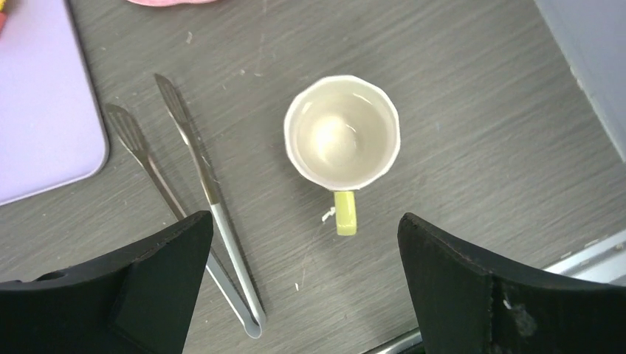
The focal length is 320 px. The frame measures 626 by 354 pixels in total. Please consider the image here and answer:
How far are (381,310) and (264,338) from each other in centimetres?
13.2

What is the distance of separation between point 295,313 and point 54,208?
304mm

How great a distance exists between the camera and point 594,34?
29.6 centimetres

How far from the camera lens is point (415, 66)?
33.1 centimetres

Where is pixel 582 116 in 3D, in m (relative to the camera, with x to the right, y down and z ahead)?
(0.277, -0.065, 0.319)

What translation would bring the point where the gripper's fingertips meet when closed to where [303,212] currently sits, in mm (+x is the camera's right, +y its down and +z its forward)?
(-3, 15, 196)

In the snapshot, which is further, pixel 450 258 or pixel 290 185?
pixel 290 185

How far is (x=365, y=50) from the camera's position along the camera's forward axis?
0.335 metres

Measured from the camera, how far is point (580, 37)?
30.7 centimetres

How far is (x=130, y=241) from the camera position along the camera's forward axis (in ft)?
1.186

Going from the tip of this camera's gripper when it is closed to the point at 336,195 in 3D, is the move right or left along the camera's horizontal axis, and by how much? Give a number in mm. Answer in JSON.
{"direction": "right", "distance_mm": 24}

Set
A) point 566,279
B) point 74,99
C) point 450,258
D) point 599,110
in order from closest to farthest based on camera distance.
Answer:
point 566,279, point 450,258, point 599,110, point 74,99

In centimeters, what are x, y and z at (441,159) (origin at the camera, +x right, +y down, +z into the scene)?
(13.8, -2.2, 33.1)

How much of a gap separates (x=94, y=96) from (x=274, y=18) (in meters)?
0.222

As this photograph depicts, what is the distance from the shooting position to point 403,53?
332 mm

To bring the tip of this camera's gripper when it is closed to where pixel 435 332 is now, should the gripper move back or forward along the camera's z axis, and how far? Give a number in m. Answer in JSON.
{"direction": "back", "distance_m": 0.043}

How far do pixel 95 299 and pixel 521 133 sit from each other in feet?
1.230

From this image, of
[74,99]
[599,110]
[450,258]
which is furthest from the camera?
[74,99]

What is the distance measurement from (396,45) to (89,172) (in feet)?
1.200

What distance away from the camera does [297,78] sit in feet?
1.119

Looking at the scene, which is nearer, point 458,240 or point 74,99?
point 458,240

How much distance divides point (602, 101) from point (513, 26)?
4.50 inches

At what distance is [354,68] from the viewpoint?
33.6 centimetres

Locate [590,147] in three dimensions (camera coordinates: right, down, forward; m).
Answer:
(0.285, -0.034, 0.320)

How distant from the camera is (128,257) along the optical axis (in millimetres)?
91

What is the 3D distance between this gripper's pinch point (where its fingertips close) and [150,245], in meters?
0.068

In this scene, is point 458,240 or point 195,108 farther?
point 195,108
